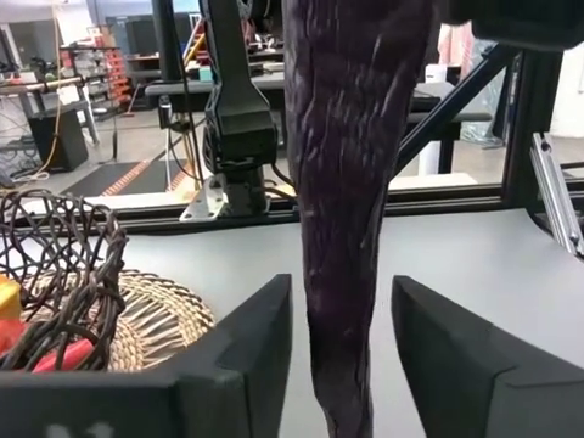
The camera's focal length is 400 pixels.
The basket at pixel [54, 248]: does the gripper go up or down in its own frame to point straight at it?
down
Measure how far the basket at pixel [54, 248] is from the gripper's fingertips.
13.5 inches
